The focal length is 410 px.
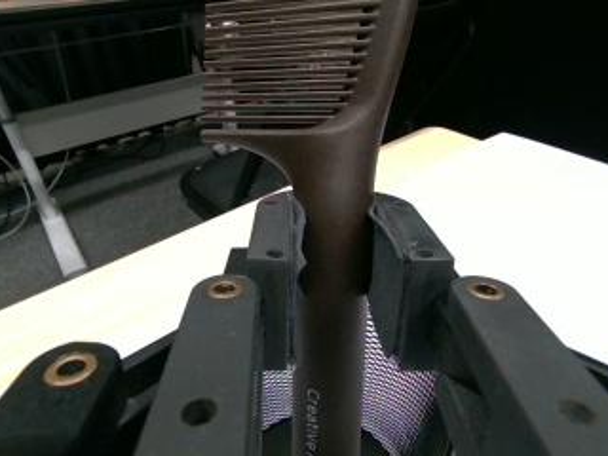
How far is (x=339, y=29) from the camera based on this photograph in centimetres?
9.4

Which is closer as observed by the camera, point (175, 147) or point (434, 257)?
point (434, 257)

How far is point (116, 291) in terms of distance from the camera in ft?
1.071

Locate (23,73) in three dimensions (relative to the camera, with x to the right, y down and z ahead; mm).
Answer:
(-947, -524, 1382)

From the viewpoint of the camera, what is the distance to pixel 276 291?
79mm

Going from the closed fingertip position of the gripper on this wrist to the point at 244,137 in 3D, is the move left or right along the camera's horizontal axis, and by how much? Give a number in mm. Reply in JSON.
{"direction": "left", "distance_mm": 24}

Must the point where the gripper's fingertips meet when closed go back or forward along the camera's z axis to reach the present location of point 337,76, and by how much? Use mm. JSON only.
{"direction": "back", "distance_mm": 18}

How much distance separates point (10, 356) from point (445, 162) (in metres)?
0.425

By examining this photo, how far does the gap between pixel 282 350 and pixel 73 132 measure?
1.543m

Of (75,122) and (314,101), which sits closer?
(314,101)

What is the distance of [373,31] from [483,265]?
26.6 centimetres

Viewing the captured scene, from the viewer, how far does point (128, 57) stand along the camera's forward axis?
1559 millimetres

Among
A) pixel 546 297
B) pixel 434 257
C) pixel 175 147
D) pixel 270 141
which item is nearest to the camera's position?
pixel 434 257

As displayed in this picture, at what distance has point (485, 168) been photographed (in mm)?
440

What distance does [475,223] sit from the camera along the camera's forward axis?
36.0cm

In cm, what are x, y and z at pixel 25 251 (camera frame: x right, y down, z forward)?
(-89.9, 7.6, 132.2)

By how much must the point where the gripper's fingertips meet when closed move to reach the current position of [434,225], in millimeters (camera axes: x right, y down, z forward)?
(103, -10, 245)

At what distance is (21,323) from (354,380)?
29.3cm

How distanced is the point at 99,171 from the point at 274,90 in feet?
6.137

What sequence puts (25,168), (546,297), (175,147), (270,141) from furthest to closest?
(175,147)
(25,168)
(546,297)
(270,141)

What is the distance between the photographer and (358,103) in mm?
96

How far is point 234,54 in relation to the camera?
0.330 feet

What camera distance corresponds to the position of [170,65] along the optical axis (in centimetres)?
166.2

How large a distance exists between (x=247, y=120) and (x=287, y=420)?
0.166m

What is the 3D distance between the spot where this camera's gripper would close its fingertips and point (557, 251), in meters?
0.290

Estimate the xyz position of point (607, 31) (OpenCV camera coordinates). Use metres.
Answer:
(0.670, -0.435, 0.903)

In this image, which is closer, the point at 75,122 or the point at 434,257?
the point at 434,257
